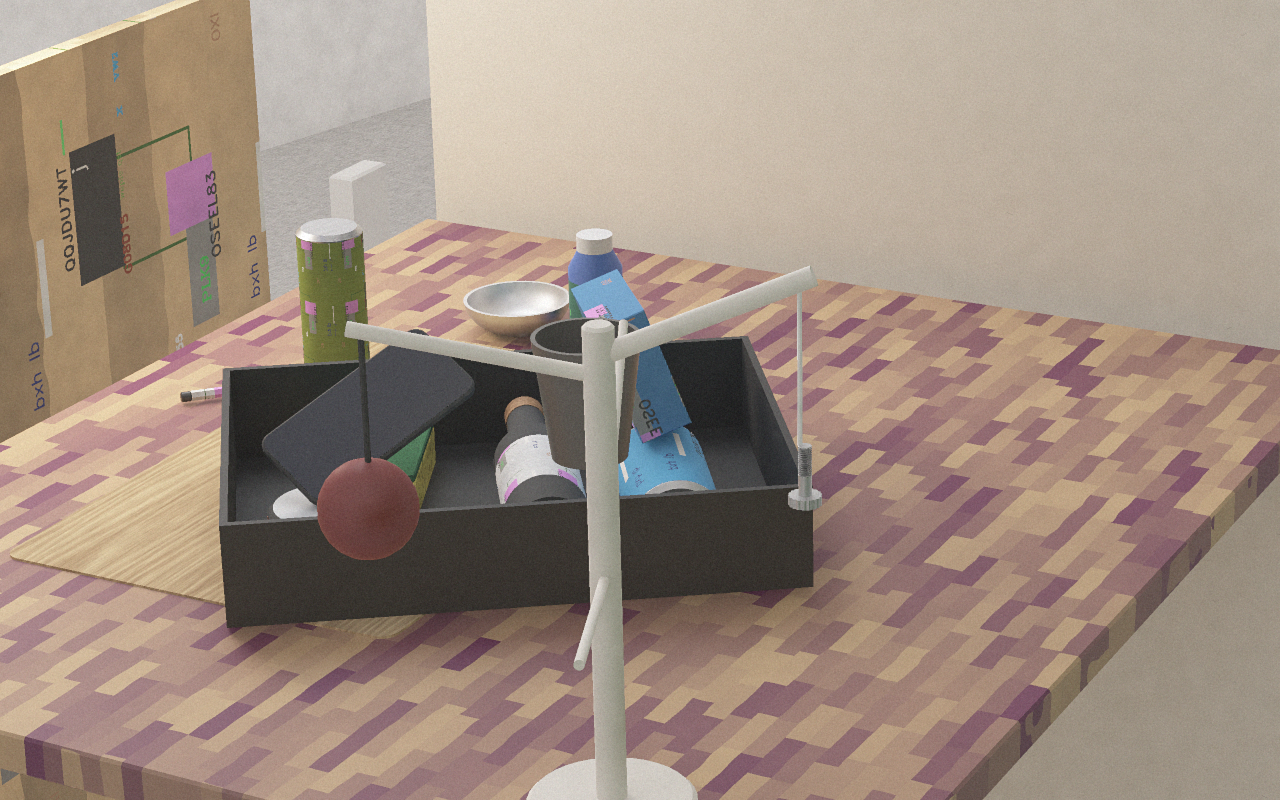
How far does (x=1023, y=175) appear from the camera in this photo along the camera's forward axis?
266.0 centimetres

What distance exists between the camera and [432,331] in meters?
2.651

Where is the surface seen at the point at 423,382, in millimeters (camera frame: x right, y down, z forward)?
(-155, -13, 2247)

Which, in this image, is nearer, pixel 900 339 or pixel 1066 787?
pixel 900 339

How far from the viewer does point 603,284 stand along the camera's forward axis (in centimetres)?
231.5

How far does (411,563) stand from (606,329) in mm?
420

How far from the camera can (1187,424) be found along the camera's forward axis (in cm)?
241.6

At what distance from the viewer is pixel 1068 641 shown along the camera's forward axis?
2066 mm

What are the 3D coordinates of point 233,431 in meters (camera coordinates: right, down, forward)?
(-0.305, 0.024, 2.350)

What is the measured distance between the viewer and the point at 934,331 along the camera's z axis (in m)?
2.622

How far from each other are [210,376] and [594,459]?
86.1 cm

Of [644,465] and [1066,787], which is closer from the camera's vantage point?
[644,465]

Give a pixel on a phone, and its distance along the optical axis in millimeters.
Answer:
[393, 409], 2236 millimeters

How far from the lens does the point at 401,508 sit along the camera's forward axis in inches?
70.01

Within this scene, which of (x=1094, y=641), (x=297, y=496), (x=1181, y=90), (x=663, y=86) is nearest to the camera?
(x=1094, y=641)

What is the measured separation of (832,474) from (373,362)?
355 millimetres

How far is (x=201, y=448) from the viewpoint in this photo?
2.412 m

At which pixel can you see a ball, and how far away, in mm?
[368, 509], 1770 mm

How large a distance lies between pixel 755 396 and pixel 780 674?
0.358m
